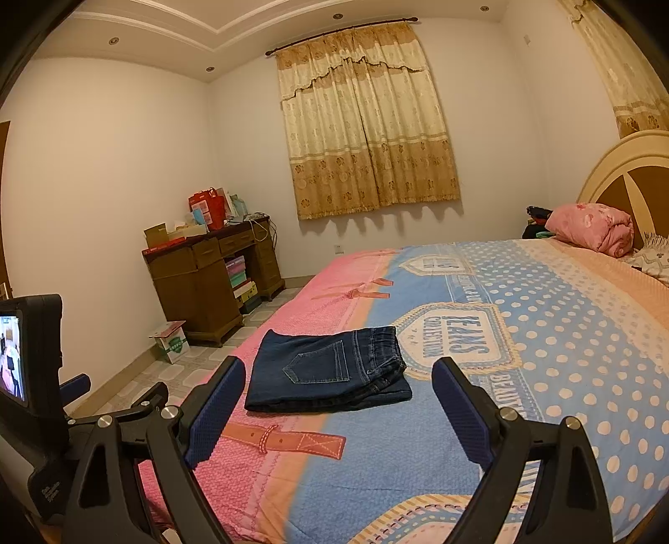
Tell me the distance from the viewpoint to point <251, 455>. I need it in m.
0.33
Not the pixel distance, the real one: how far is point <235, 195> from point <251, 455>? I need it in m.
2.55
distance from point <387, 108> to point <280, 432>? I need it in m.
2.37
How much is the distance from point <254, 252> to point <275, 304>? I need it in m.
0.52
